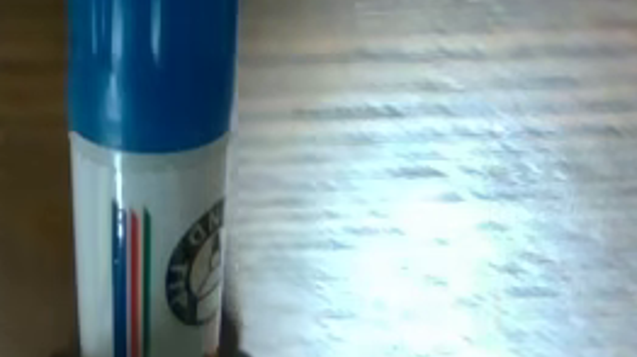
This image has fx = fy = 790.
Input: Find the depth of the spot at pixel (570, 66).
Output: 0.089 m
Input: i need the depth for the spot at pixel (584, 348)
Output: 0.109 m
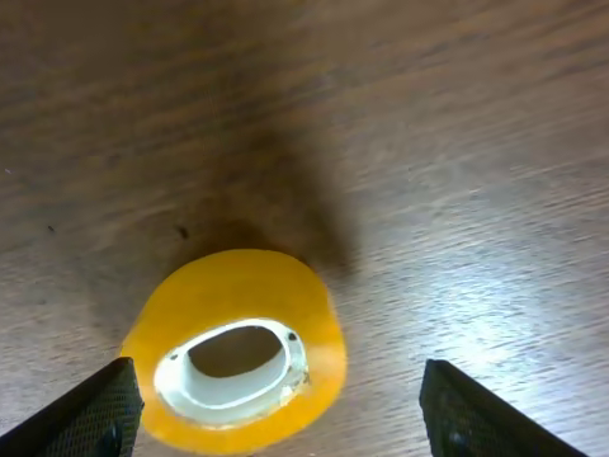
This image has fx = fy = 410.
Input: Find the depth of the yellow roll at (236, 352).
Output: 0.121 m
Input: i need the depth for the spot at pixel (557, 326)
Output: 0.129 m
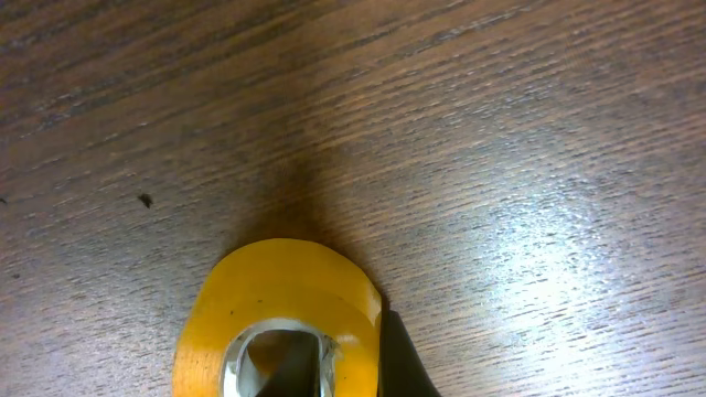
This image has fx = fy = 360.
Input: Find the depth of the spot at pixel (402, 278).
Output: 0.093 m
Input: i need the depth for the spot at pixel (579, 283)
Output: 0.094 m
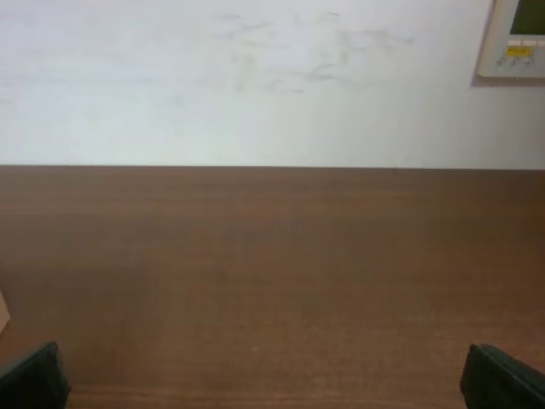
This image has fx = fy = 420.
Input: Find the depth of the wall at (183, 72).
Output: 0.565 m
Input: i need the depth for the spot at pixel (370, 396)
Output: 0.281 m
